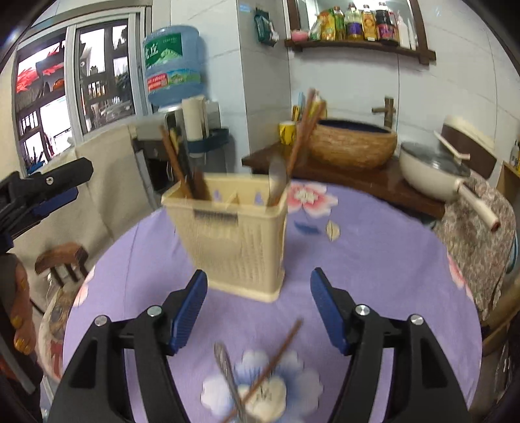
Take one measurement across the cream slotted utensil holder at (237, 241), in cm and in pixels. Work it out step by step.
Physical span ≈ 18.0 cm
Opposite edges: (221, 173), (248, 298)
Span in pixels = sqrt((248 - 221)^2 + (298 - 173)^2) = 128 px
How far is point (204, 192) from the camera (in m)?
0.265
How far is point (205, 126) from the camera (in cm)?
67.6
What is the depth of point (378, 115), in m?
0.751
